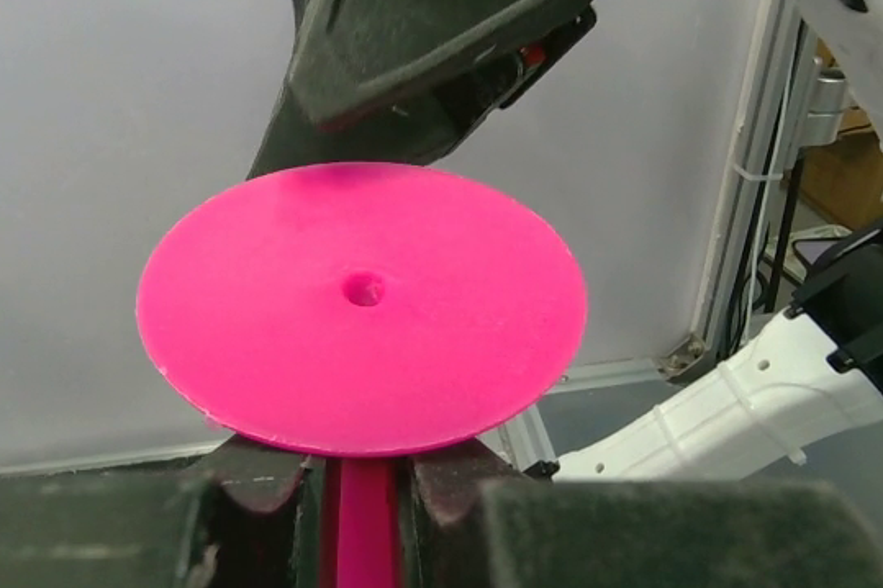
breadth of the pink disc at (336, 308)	7.4 centimetres.
